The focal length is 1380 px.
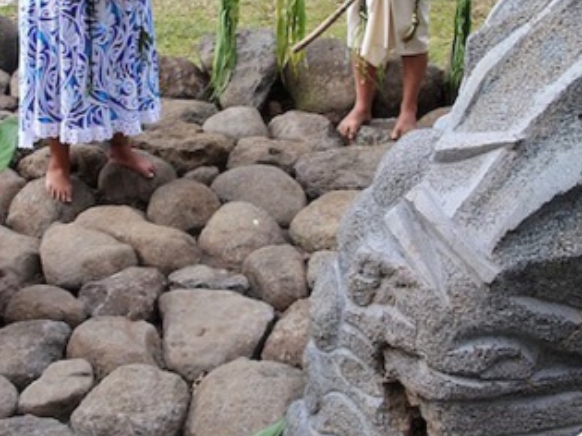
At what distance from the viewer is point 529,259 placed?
3.32 metres

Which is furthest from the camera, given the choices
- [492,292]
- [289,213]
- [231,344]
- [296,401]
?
[289,213]

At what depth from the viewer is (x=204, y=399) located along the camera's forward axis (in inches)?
176

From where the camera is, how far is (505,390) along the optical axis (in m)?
3.43

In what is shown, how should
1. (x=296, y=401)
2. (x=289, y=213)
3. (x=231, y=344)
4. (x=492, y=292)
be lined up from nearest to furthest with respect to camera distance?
(x=492, y=292) < (x=296, y=401) < (x=231, y=344) < (x=289, y=213)

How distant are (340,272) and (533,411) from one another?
0.63 metres

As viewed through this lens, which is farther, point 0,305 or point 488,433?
point 0,305

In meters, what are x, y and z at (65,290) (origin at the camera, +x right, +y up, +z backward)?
(-0.86, -0.28, -5.25)

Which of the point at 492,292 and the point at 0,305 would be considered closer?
the point at 492,292

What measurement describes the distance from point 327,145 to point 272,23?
2.00 meters

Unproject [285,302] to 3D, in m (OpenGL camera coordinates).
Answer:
(-0.02, -0.31, -5.16)

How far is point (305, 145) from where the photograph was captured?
647cm

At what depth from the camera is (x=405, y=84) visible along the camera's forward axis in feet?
21.6

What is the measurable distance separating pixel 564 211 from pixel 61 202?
2.98 metres

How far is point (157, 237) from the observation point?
5525 mm

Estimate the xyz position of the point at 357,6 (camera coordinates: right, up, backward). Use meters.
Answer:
(0.31, 0.98, -6.42)

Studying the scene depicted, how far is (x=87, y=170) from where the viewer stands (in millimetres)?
6139

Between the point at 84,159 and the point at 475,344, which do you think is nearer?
the point at 475,344

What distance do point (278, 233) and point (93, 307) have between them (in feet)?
2.88

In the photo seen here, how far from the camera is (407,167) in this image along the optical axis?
12.8ft

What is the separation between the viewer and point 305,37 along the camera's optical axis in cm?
656

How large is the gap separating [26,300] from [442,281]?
87.3 inches

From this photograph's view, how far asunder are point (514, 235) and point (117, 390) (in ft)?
5.47
